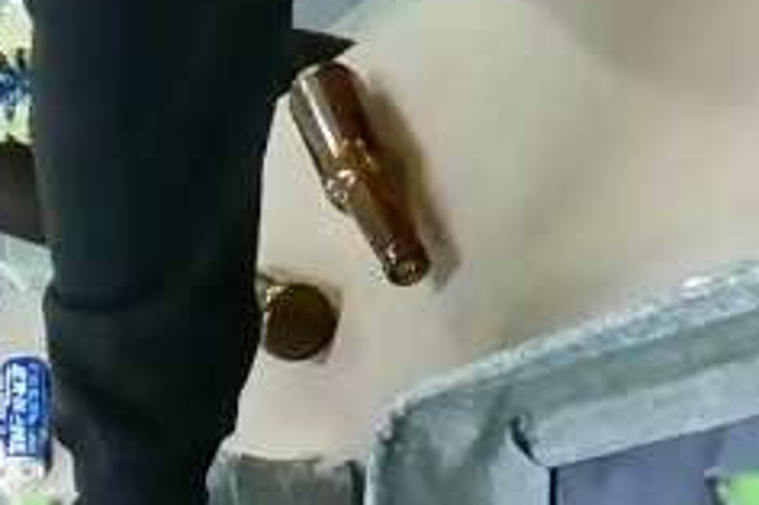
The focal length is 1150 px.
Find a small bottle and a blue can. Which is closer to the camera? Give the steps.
Small bottle: at (358, 172), depth ≈ 70.4 cm
Blue can: at (24, 422), depth ≈ 116.3 cm
Comparison: 70.4 < 116.3
Answer: small bottle
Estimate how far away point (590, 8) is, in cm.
62.7
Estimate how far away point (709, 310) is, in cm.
41.1
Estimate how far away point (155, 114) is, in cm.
45.5
